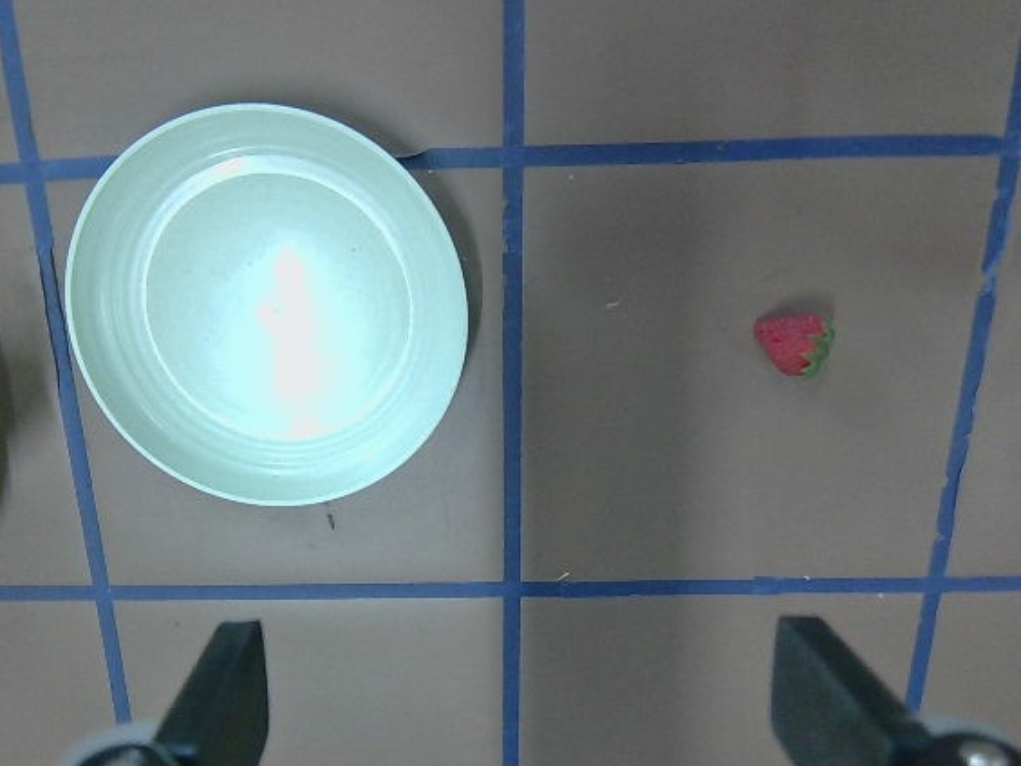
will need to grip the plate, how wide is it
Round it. Approx. 0.19 m.
